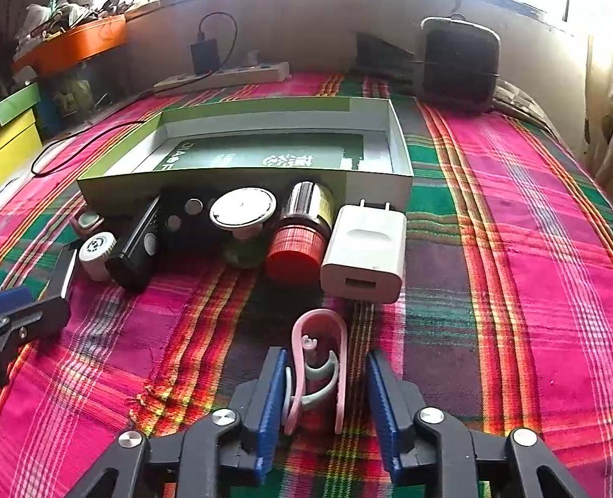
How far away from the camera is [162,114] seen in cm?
30.1

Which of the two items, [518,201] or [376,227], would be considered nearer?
[376,227]

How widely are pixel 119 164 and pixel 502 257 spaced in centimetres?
31.2

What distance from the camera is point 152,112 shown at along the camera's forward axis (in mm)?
431

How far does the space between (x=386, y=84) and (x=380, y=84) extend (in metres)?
0.012

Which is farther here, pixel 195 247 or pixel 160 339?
pixel 195 247

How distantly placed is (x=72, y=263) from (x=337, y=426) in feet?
0.625

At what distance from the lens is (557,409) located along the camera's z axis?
0.094 m

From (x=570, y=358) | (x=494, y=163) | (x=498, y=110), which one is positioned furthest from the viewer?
(x=498, y=110)

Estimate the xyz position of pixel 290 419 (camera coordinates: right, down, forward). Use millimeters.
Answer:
(-6, 59, 99)

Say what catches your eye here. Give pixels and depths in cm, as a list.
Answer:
- white charger [366,252]: 12.5 cm
- green tray box [243,177]: 18.0 cm
- red-capped bottle [297,241]: 14.1 cm
- white-lidded jar [243,210]: 15.5 cm
- dark speaker [460,62]: 32.8 cm
- black case [136,252]: 15.3 cm

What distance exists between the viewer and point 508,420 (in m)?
0.097

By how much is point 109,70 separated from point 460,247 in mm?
765

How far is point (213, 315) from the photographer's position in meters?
0.146

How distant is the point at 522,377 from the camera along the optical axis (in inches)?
4.31

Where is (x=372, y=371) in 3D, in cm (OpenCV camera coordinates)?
(2.2, 4.1, 9.9)

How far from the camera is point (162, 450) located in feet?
0.207

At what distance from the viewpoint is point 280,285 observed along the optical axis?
6.22 inches
